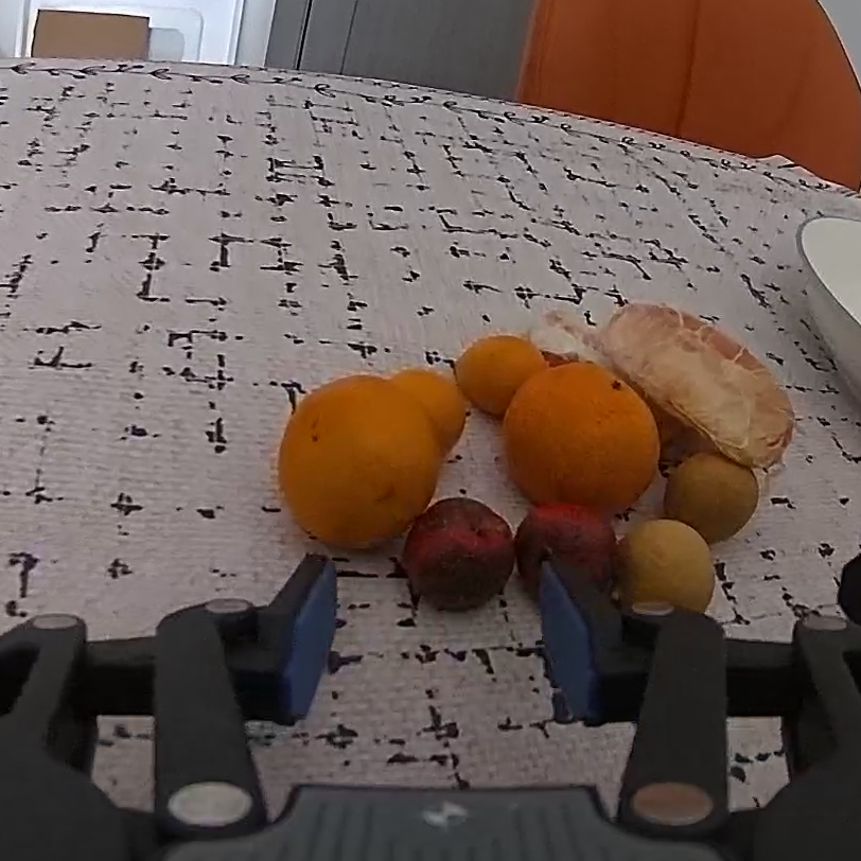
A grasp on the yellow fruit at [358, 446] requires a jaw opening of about 3.7 cm.
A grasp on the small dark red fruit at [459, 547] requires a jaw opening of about 2.5 cm.
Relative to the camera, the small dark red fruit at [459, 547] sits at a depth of 17.0 cm.
